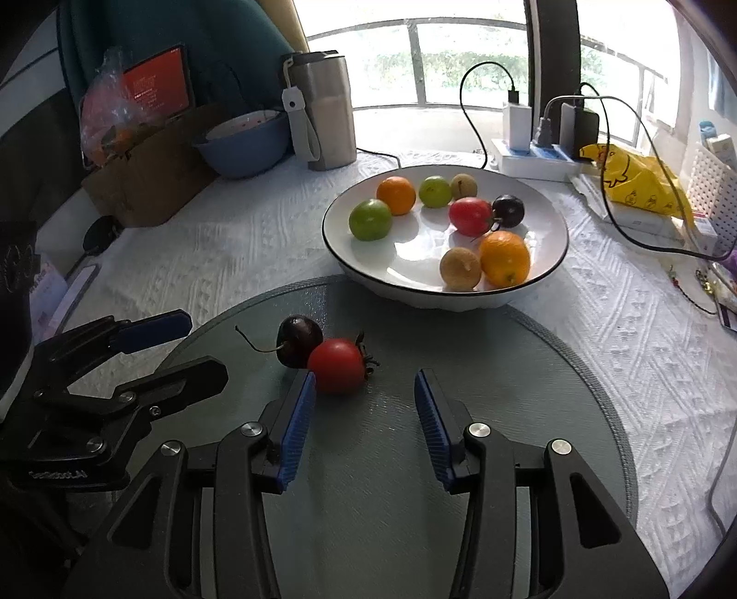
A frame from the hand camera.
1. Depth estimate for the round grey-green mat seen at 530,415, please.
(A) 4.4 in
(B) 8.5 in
A
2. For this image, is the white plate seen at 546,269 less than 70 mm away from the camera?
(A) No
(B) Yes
A
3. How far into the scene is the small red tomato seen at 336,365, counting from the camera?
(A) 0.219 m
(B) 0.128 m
B
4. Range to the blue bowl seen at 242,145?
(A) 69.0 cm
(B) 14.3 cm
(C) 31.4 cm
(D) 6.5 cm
C
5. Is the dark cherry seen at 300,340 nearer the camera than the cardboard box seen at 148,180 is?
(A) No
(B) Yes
B
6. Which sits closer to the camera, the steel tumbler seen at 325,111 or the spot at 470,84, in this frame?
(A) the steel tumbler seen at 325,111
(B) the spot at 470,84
A
